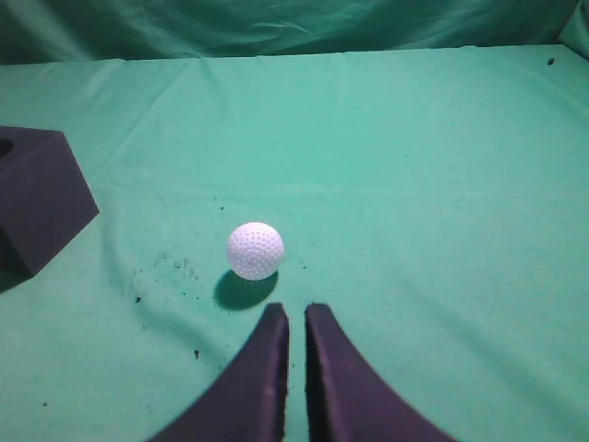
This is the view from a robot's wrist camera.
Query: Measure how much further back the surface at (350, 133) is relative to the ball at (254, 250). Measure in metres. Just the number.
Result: 0.180
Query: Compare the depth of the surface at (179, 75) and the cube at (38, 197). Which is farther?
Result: surface at (179, 75)
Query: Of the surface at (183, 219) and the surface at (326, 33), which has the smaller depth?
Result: surface at (183, 219)
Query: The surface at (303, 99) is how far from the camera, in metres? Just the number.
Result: 0.542
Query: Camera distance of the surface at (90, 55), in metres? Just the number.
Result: 0.759
